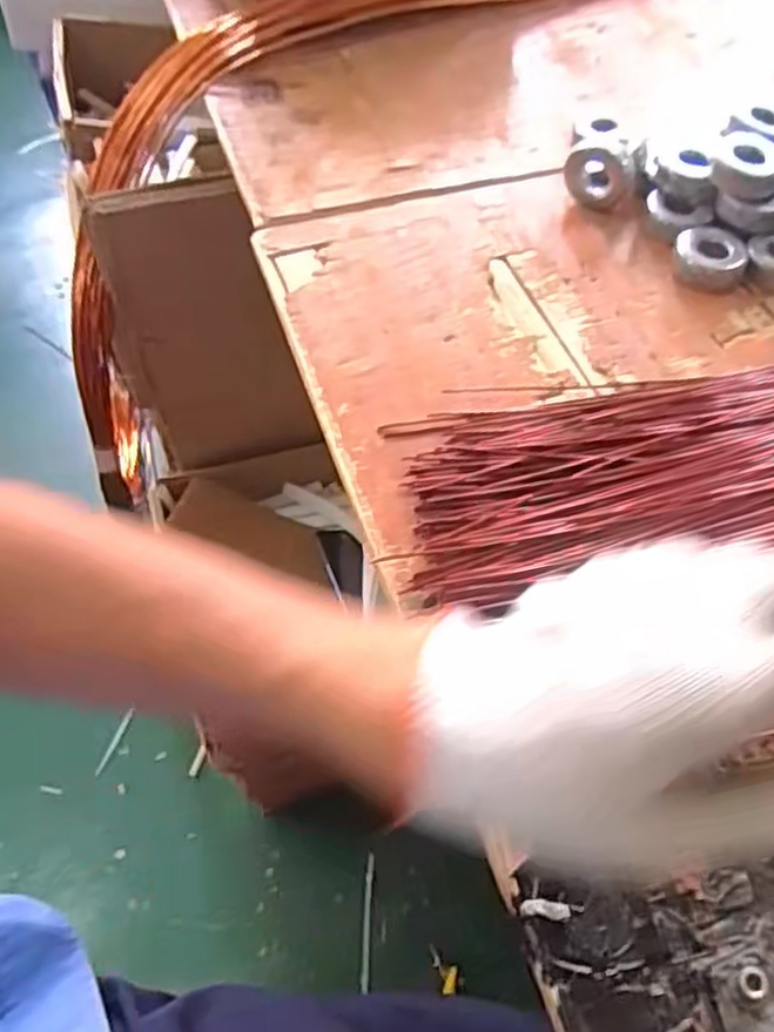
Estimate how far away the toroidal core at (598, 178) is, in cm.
62.7
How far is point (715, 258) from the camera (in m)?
0.575
